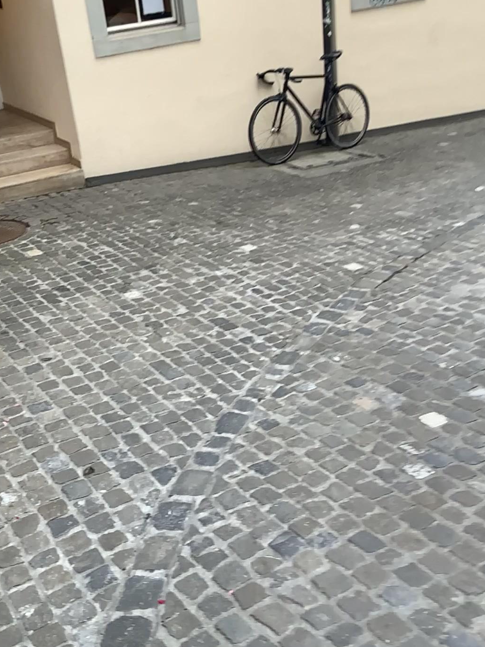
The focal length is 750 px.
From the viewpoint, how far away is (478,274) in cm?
451

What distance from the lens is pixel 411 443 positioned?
9.31 feet

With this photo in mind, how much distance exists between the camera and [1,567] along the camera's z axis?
7.61 feet

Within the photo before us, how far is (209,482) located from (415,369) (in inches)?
47.3

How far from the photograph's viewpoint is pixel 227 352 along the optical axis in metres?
3.68

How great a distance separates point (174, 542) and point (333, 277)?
8.24ft

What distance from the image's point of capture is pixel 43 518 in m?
2.54

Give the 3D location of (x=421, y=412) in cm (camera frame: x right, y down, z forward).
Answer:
(72, 35, 306)

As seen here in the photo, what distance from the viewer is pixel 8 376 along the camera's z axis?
3.51 meters

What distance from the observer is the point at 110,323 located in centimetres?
403

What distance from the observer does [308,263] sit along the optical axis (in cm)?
482

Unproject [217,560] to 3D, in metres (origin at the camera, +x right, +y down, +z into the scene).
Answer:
(-0.08, 0.71, 2.29)

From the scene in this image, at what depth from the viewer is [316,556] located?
2.27 m

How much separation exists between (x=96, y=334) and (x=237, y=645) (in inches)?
87.3

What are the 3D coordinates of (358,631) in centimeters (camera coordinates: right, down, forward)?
(30, 79, 198)

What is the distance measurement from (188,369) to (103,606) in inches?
58.9
